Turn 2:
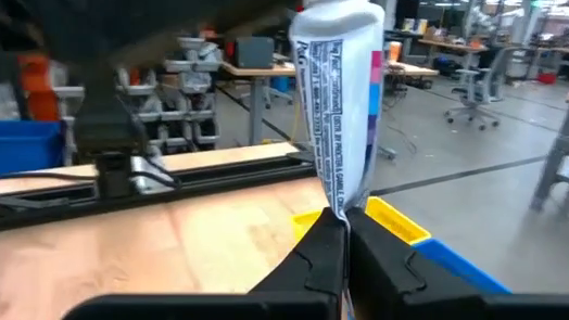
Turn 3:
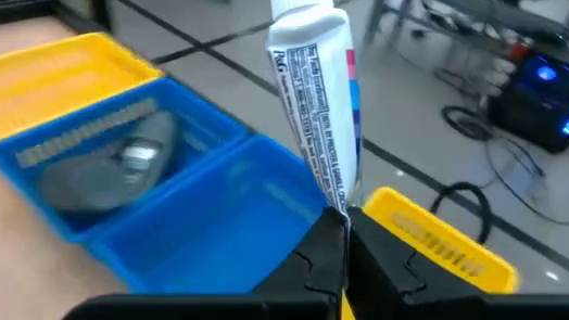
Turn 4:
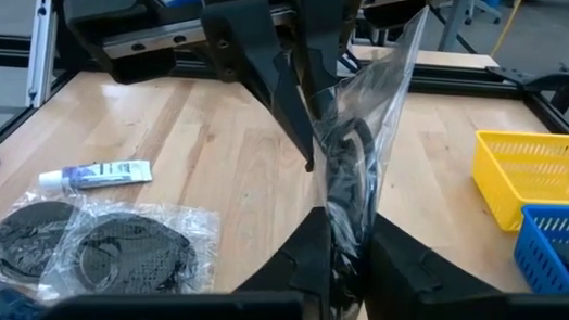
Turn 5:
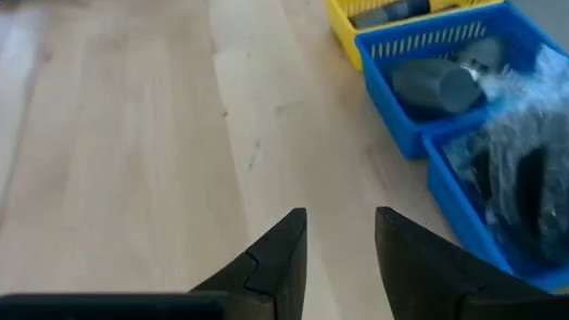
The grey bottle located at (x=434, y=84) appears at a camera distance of 0.2m.
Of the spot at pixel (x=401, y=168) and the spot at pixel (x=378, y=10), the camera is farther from the spot at pixel (x=378, y=10).
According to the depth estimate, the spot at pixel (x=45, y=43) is 0.4m from the camera.
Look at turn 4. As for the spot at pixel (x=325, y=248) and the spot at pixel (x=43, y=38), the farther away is the spot at pixel (x=43, y=38).
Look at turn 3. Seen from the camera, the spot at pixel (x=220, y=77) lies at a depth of 2.0m.
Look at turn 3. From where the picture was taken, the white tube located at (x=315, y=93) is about 0.1m away.
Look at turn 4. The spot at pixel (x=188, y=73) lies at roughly 0.6m from the camera.
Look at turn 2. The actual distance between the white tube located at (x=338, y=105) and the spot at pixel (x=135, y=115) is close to 0.5m.
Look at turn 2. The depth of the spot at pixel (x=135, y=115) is 0.5m.
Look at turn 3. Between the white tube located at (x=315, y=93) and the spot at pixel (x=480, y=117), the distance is 2.3m.
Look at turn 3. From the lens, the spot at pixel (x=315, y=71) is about 0.1m away.
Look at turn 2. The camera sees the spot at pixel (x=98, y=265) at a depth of 0.4m.
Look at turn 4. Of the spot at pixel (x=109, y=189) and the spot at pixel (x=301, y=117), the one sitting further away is the spot at pixel (x=109, y=189).
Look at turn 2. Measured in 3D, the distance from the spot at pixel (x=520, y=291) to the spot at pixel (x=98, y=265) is 1.9m.
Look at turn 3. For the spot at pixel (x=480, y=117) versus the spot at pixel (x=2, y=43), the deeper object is the spot at pixel (x=480, y=117).
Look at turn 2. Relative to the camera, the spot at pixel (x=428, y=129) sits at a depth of 3.9m.
